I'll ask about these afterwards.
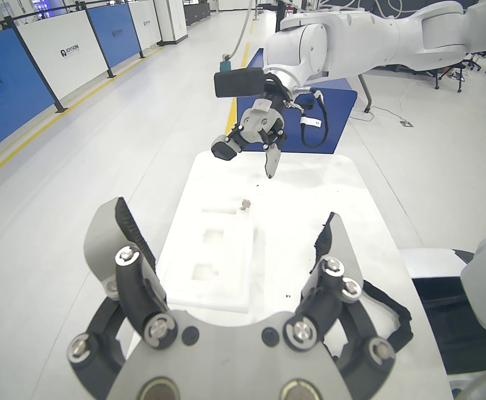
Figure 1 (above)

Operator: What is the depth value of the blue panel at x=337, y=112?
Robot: 67.2 cm
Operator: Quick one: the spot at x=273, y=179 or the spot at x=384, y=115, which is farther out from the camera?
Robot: the spot at x=384, y=115
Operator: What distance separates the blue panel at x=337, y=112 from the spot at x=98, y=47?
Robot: 437.1 cm
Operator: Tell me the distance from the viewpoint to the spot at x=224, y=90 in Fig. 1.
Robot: 25.7 cm
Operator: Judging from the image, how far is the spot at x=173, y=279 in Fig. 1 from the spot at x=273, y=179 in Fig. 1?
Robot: 43.7 cm
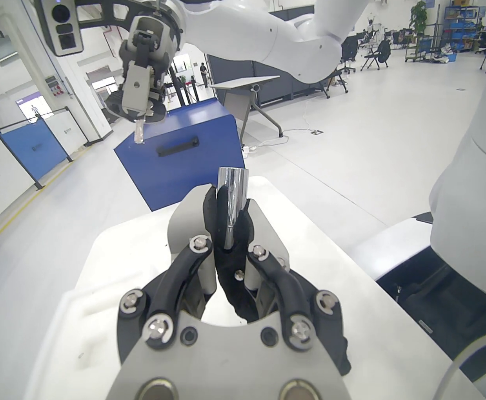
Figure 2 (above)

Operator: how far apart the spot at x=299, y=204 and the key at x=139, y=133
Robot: 139.1 cm
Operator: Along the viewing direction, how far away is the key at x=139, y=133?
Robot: 18.3 cm
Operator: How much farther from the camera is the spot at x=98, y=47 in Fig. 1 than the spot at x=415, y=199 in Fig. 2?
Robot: 170.0 cm
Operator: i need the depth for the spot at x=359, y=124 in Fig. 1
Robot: 213.9 cm
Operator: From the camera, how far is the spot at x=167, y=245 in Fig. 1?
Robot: 43.4 cm
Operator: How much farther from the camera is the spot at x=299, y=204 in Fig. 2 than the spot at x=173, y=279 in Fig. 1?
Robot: 107.9 cm
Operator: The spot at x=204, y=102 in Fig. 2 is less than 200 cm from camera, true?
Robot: yes
